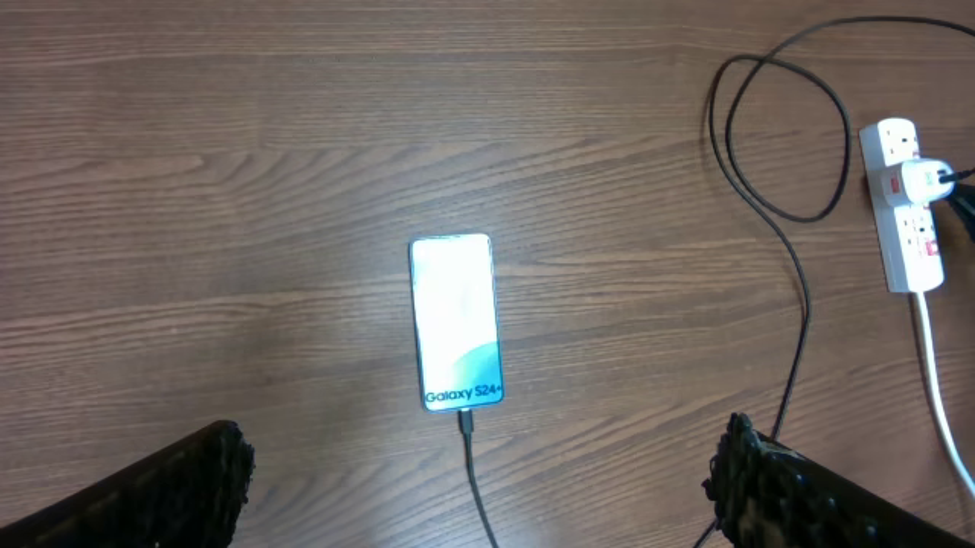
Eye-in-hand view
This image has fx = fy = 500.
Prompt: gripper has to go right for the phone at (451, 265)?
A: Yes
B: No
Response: B

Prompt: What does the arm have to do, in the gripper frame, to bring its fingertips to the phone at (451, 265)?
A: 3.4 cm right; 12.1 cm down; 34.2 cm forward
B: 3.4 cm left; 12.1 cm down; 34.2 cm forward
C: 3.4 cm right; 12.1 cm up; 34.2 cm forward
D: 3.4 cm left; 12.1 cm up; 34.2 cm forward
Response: B

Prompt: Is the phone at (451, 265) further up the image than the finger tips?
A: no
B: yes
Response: B

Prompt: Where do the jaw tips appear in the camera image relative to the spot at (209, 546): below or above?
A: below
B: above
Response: B

